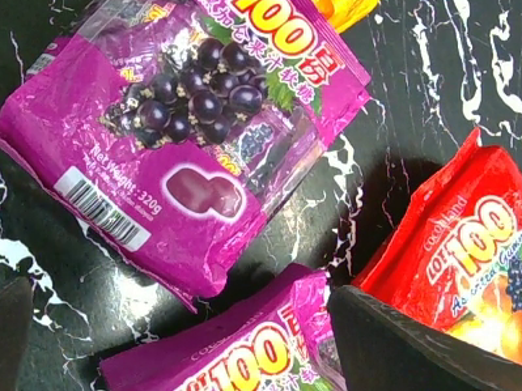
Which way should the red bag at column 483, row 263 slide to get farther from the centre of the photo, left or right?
right
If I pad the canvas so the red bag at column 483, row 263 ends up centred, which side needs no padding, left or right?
left
